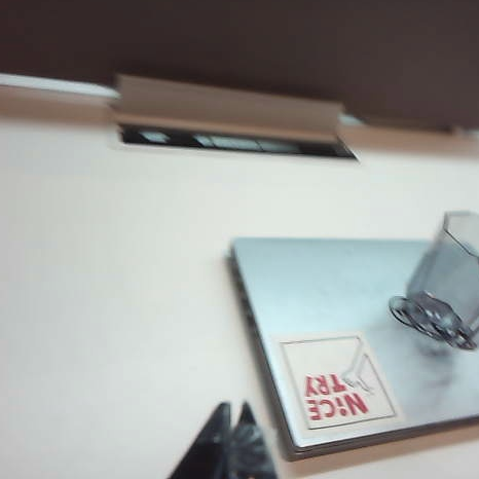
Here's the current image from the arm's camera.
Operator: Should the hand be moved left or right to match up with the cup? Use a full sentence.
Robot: With respect to the fingers, the cup is located on the right.
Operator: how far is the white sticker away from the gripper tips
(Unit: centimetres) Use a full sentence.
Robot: Distance from the claw tips to the white sticker is estimated at 29.7 cm.
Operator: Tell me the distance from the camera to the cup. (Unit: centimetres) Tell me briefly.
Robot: Measured from the camera, the cup is 39.8 cm away.
